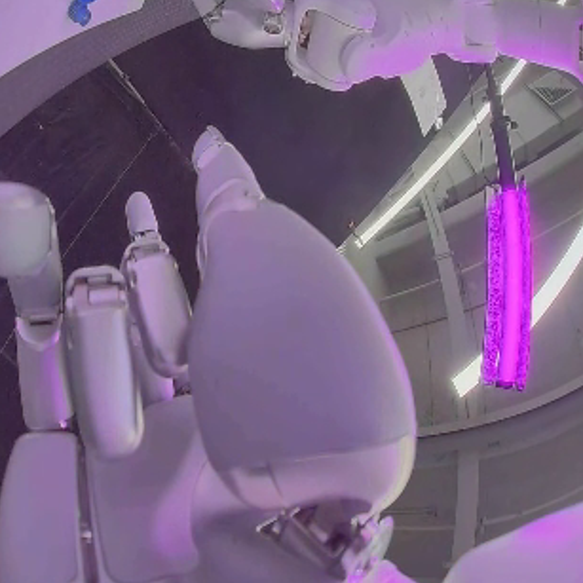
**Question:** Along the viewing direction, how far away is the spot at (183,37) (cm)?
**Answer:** I'd estimate 65.4 cm.

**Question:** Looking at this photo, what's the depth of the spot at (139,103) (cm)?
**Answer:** It's about 74.6 cm away.

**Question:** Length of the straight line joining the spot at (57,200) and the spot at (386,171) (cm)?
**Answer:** Looks like 130.2 cm.

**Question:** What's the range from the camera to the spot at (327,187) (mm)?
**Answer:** Somewhere near 1092 mm.

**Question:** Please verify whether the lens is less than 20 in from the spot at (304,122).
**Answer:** Nope

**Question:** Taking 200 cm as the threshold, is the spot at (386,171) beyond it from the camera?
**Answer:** Nope

